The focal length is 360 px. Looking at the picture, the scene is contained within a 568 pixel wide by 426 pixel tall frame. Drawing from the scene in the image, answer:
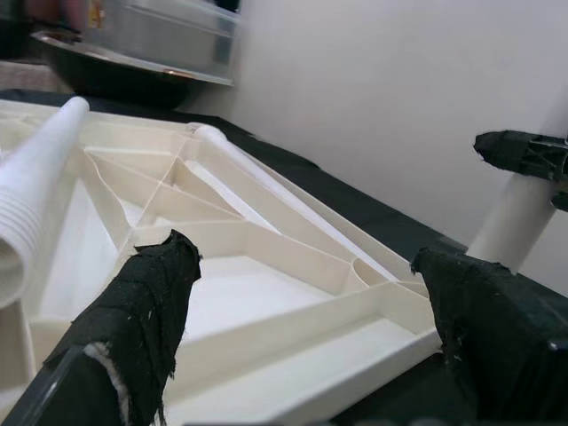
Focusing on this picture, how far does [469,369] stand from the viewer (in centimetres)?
7.5

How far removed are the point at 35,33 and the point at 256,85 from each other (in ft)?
1.447

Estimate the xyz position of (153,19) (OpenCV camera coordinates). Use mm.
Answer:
(-259, -374, 699)

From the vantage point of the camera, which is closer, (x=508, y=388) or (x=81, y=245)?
(x=508, y=388)

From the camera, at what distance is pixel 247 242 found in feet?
0.996

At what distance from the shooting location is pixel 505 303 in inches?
2.67

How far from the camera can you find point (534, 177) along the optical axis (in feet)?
0.780

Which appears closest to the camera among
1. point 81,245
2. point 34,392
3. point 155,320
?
point 34,392

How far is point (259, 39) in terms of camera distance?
799 mm

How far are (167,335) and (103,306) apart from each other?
1.7 cm

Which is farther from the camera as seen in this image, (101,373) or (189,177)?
(189,177)

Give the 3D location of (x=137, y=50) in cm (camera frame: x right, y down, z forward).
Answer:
(-29.8, -32.0, 71.2)

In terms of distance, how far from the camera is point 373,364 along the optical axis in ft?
0.609

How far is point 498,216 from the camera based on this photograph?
261mm

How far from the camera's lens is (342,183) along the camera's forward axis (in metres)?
0.695

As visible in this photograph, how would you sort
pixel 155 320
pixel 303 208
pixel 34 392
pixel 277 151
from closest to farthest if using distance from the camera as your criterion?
pixel 34 392, pixel 155 320, pixel 303 208, pixel 277 151

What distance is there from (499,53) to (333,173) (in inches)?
13.12

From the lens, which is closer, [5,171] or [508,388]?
[508,388]

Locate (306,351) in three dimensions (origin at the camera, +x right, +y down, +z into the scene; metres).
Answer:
(0.012, 0.086, 0.218)

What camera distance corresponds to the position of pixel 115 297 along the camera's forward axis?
6.6 cm

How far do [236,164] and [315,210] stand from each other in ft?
0.428

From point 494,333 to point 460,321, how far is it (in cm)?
1.2
